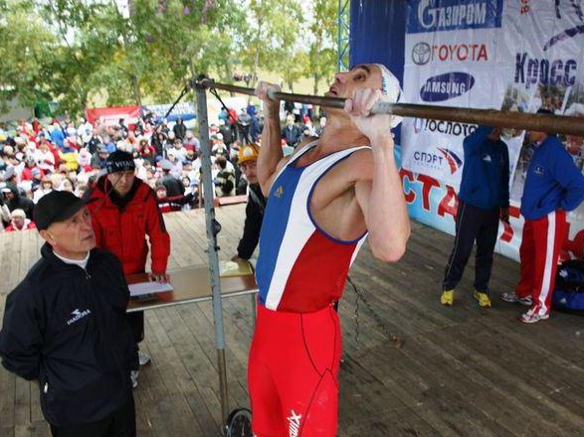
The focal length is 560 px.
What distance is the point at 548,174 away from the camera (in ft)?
13.3

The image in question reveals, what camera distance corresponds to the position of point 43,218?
6.73ft

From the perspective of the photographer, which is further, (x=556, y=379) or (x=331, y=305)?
(x=556, y=379)

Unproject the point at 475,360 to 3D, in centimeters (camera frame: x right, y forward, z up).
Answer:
(123, 380, -96)

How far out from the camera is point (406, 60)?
22.4ft

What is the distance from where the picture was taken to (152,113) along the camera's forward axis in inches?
693

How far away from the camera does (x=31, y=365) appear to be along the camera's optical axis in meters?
2.03

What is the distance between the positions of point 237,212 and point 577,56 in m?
4.58

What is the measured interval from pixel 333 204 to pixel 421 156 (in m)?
5.34

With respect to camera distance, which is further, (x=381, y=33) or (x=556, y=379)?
(x=381, y=33)

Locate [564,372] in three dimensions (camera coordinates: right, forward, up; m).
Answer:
(1.75, 3.62, -0.99)

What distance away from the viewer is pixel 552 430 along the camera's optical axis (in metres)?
3.04

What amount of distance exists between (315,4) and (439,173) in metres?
15.4

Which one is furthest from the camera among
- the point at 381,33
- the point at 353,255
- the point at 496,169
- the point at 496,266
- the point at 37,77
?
the point at 37,77

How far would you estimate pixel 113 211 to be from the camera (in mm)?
3236

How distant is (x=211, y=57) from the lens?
1835cm

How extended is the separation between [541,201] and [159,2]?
15584mm

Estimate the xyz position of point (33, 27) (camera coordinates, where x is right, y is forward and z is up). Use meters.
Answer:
(-7.71, 16.76, 5.71)

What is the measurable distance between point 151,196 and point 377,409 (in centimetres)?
183

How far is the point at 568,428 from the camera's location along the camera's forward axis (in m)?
3.05

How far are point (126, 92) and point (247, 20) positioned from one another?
16.0 feet

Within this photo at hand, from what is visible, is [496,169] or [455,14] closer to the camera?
[496,169]

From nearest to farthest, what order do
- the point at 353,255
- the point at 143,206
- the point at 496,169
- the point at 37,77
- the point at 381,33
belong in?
the point at 353,255, the point at 143,206, the point at 496,169, the point at 381,33, the point at 37,77
